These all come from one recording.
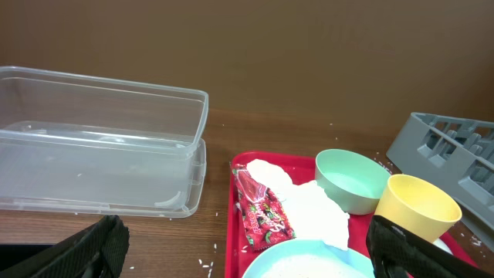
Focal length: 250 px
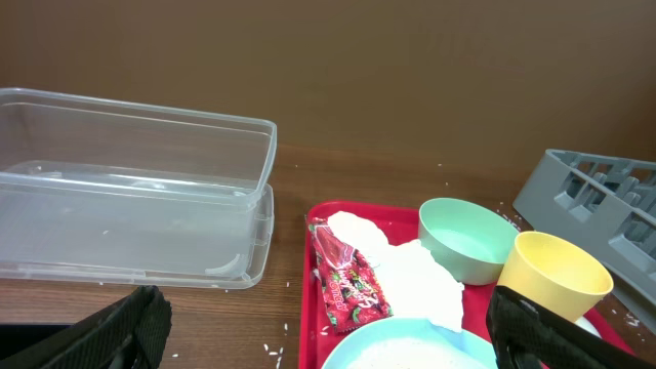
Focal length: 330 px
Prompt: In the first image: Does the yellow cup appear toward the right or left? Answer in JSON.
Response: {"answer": "right"}

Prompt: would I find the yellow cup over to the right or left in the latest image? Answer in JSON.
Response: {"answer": "right"}

